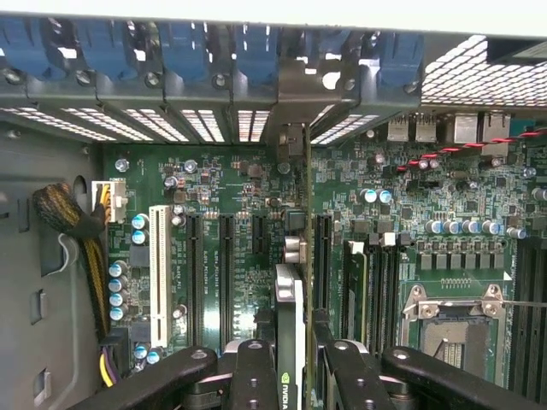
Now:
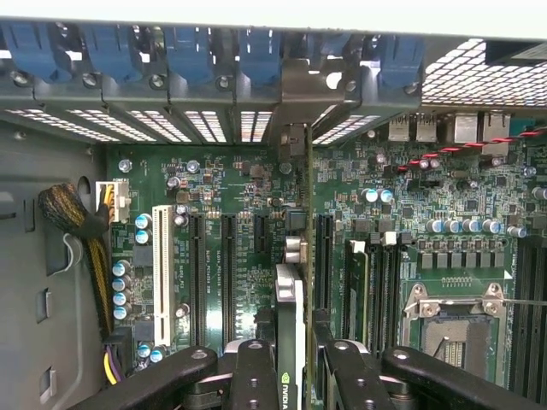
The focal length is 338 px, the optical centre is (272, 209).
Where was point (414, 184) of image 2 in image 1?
[414, 185]
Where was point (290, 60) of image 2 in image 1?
[287, 59]
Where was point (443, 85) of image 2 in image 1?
[442, 85]
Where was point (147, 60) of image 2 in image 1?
[142, 58]
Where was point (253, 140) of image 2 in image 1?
[251, 140]
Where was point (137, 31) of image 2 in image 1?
[132, 28]
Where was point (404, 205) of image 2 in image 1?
[403, 206]
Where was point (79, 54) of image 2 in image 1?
[73, 51]
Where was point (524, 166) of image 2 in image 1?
[524, 167]
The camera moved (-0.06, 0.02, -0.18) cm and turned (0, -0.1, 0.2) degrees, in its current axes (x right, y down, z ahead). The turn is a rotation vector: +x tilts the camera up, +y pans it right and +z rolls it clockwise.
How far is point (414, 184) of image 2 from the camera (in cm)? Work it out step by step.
Same point in image 1: (414, 185)
Lens distortion: small
Without the rotation = (414, 185) rotated by (0, 0.1, -0.2) degrees = (415, 184)
Shift in x = 415 - 414 = 1 px, too small to triangulate
Depth ≈ 22.5 cm
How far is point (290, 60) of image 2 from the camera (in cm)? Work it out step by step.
Same point in image 1: (287, 59)
Lens distortion: small
Without the rotation = (287, 59) rotated by (0, 0.1, -0.2) degrees = (287, 59)
Shift in x = 287 - 290 = -3 px, too small to triangulate
Depth ≈ 10.5 cm
